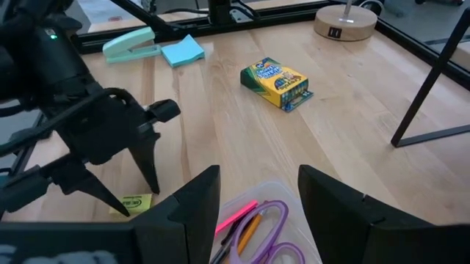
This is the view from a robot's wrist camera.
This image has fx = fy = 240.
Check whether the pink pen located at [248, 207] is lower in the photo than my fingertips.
Yes.
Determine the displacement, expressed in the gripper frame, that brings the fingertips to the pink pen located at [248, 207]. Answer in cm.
Right 0.3 centimeters / down 11.2 centimeters / forward 12.0 centimeters.
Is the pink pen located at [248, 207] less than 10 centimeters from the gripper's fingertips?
No.
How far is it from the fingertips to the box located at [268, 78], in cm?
32.1 centimeters.
